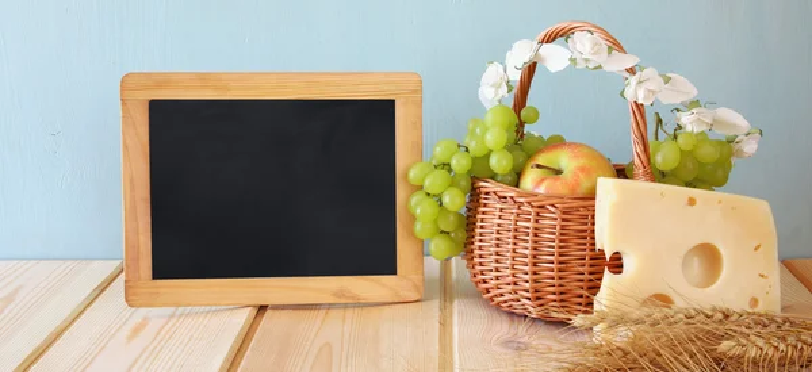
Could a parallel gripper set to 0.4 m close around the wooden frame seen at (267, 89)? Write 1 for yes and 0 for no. 1
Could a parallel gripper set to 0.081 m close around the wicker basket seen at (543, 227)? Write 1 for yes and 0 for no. 0
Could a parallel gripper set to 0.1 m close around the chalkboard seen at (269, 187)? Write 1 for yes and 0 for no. 0
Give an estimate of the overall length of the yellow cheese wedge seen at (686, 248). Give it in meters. 0.139
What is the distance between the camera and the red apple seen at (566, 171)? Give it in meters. 1.144
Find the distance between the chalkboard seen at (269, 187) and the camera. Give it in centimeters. 119.9
